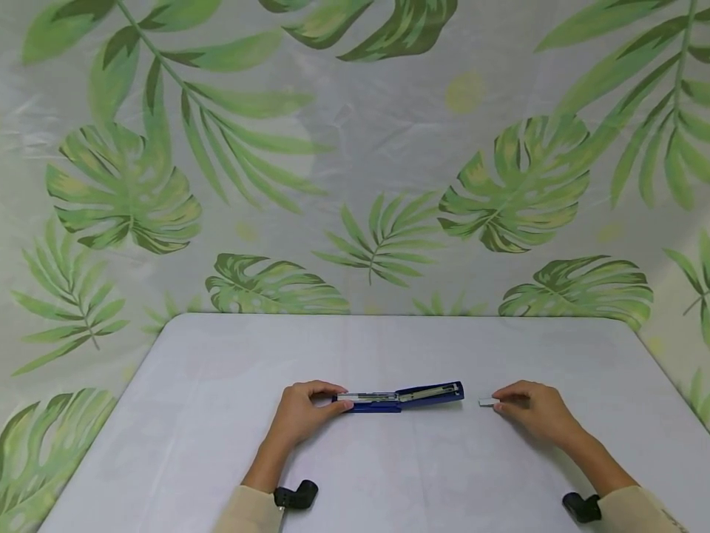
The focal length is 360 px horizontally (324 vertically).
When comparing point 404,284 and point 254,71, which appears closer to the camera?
point 254,71

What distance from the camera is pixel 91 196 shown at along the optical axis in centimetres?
56.3

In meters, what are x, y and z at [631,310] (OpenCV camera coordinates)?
(0.570, 0.100, 0.734)

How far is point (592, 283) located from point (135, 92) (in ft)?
2.739

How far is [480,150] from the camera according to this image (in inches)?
20.24

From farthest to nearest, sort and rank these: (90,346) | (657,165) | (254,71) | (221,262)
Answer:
(221,262) → (90,346) → (657,165) → (254,71)

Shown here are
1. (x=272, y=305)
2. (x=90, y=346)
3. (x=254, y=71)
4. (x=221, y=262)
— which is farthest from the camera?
(x=272, y=305)

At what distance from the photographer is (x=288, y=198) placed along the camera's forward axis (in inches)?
22.58

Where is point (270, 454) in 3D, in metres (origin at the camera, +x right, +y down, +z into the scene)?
(-0.118, 0.291, 0.498)

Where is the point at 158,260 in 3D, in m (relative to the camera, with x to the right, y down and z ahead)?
(-0.385, -0.013, 0.706)

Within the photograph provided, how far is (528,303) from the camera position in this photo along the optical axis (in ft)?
2.454

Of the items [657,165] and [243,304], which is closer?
[657,165]

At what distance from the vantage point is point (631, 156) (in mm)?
500

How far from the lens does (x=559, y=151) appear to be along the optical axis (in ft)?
1.657

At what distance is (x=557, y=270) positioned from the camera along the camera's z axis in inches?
26.32

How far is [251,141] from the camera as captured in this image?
51.6 cm

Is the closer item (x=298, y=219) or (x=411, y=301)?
(x=298, y=219)

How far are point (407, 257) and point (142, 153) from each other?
460 mm

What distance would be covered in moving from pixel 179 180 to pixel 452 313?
600 mm

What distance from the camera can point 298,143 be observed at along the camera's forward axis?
0.507 metres

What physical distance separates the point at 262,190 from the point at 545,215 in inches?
18.03

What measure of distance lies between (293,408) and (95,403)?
0.322 meters

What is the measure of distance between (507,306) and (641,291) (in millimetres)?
248
